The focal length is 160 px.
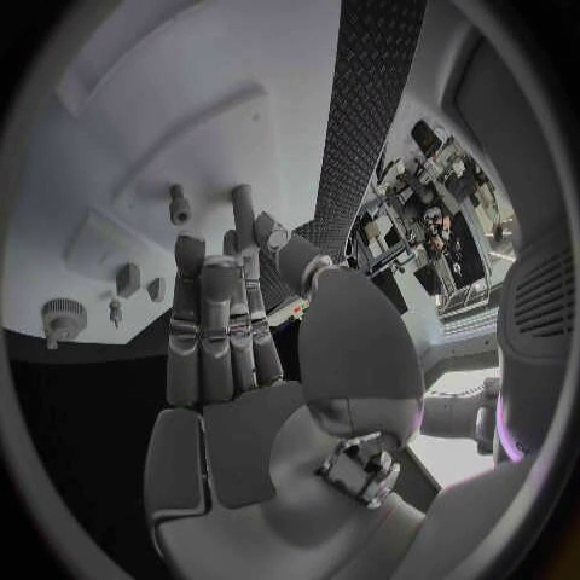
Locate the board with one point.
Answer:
(145, 134)

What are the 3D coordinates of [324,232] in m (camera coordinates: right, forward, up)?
(0.073, 0.293, 0.085)

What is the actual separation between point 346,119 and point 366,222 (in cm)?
125.8

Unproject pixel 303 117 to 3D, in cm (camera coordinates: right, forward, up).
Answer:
(1.3, 9.1, 9.9)

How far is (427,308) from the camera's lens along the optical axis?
2489 millimetres

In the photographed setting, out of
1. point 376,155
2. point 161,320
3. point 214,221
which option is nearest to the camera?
point 214,221

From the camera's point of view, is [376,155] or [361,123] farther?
[376,155]

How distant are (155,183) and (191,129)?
0.035 metres

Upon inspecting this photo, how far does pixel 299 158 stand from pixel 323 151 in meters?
0.026

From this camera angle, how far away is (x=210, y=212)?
0.121 m

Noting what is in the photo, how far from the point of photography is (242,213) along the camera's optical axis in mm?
111

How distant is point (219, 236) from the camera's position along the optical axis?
0.503ft

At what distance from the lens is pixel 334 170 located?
0.541 feet

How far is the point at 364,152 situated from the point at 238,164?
0.152 m

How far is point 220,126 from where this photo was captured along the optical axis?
68 millimetres

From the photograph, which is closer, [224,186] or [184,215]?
[184,215]

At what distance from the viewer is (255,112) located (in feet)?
0.236

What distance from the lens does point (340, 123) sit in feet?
0.370
